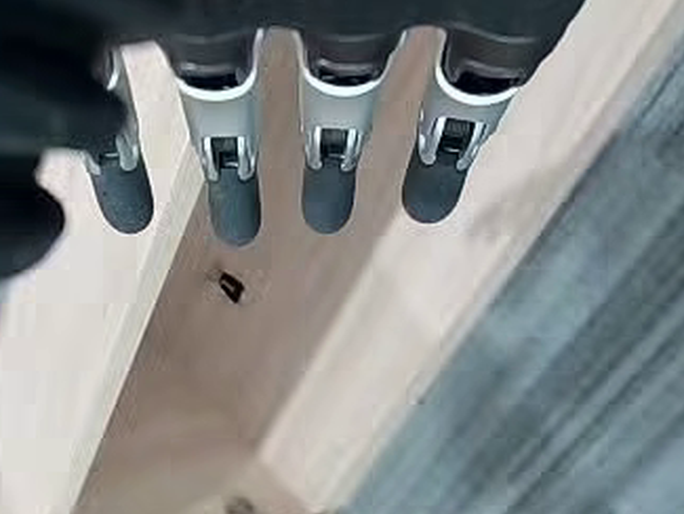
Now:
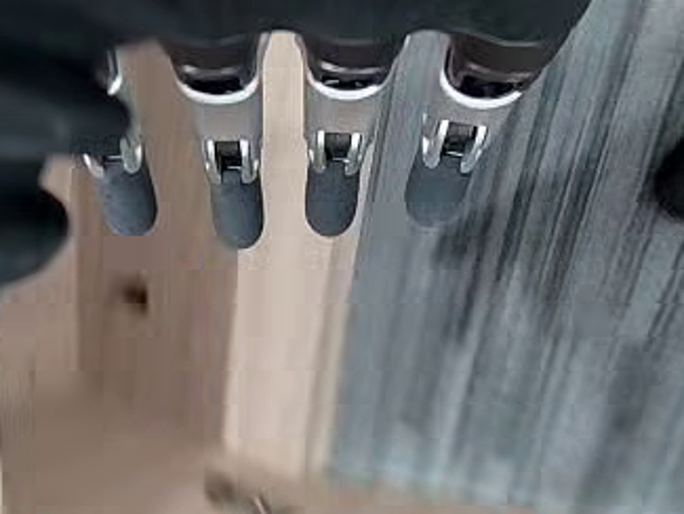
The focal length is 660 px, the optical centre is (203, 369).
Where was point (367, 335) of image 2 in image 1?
[432, 427]
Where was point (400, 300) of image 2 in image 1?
[479, 413]
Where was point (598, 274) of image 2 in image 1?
[675, 488]
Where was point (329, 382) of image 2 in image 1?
[377, 448]
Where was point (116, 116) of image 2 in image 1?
on the gripper
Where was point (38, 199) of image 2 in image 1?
on the gripper
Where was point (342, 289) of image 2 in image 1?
[428, 376]
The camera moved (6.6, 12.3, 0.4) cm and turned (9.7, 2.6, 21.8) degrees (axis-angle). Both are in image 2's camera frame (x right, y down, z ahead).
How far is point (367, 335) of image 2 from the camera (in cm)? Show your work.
Match in image 1: (432, 427)
Lens distortion: small
With the camera's turn undone = (432, 427) rotated by (-9.7, -2.6, -21.8) degrees = (430, 453)
Disparity in y = 453 - 335 = 118 px
Pixels from centre = 453 - 369 = 84 px
Depth = (focal length · move down - pixels from centre · move ahead) / disparity = (660 · 12.3 - 84 · 0.4) / 118 = (8118 - 33.6) / 118 = 8084.4 / 118 = 68.5 cm
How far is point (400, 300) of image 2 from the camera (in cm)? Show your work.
Match in image 1: (479, 413)
Lens distortion: small
With the camera's turn undone = (479, 413) rotated by (-9.7, -2.6, -21.8) degrees = (466, 422)
Disparity in y = 422 - 300 = 122 px
Pixels from centre = 422 - 369 = 53 px
Depth = (focal length · move down - pixels from centre · move ahead) / disparity = (660 · 12.3 - 53 · 0.4) / 122 = (8118 - 21.2) / 122 = 8096.8 / 122 = 66.4 cm
